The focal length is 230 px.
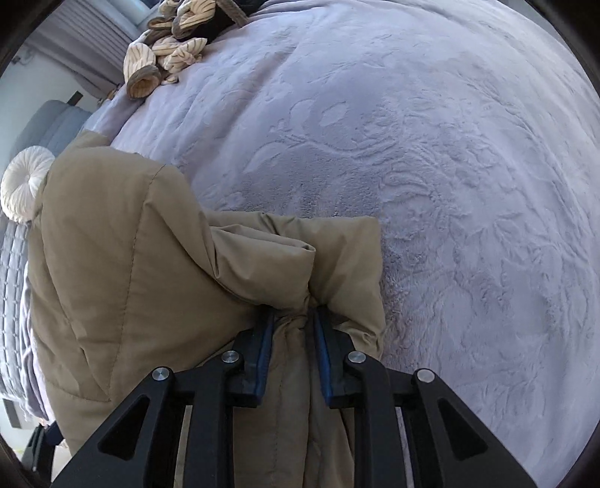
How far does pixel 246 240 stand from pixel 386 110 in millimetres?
121

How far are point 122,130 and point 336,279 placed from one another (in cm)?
61.7

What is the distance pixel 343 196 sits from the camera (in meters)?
0.125

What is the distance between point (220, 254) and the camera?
9.5cm

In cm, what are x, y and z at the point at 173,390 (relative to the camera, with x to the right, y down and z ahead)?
(-4.1, 4.6, 6.1)

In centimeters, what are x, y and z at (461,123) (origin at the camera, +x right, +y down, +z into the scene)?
(10.5, -8.3, 9.6)

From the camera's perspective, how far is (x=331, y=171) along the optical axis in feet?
0.425

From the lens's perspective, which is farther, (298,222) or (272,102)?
(272,102)

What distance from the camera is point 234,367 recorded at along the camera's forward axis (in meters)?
0.071

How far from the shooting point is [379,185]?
0.116m

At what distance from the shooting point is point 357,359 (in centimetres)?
7.3

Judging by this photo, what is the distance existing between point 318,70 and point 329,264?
170 millimetres

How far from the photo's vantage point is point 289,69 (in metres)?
0.167

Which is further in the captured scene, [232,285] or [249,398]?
[232,285]

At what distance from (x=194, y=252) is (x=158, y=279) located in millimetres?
20

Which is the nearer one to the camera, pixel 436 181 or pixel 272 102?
pixel 436 181

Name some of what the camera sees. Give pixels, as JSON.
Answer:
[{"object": "jacket", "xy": [124, 270]}]

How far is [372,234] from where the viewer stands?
102 mm
